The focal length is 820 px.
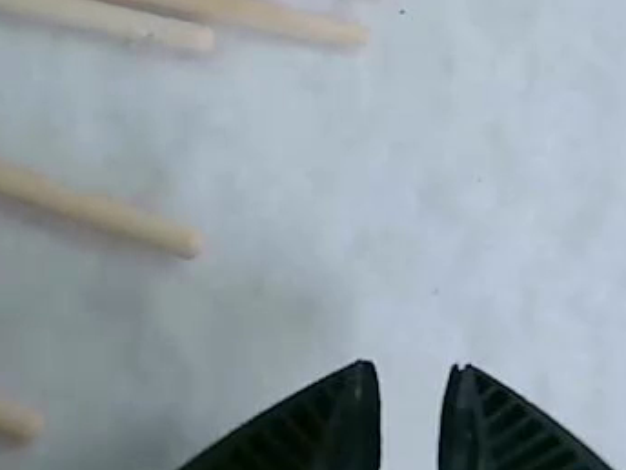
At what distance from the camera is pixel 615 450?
0.708ft

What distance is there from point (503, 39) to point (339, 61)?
0.159 feet

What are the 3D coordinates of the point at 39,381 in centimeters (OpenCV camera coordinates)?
(-6.0, 3.2, 19.0)

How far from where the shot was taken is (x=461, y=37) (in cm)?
22.5

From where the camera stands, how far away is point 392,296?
0.689 ft

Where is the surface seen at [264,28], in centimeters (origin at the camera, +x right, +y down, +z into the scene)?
(-1.2, -5.3, 21.4)

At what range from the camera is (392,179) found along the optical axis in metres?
0.22

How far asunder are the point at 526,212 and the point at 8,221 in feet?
0.43

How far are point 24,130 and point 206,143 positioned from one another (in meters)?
0.04

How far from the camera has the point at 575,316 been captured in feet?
0.73

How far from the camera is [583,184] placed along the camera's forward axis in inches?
8.96

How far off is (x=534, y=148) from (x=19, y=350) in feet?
0.46

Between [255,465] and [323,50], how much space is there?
136 mm

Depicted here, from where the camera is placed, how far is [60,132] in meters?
0.20

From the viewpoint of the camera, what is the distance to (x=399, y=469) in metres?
0.20

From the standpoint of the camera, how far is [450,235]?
0.22 metres

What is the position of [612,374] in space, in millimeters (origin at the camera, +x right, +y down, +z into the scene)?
(83, 39, 221)

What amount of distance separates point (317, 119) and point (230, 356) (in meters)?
0.06
